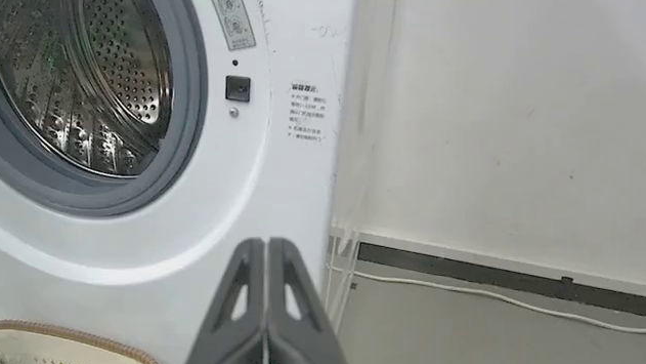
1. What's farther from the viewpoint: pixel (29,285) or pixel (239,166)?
pixel (29,285)
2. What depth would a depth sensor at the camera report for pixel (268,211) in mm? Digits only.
460
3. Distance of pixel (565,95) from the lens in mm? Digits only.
881
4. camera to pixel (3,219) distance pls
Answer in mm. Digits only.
566
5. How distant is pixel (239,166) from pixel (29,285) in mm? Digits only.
338
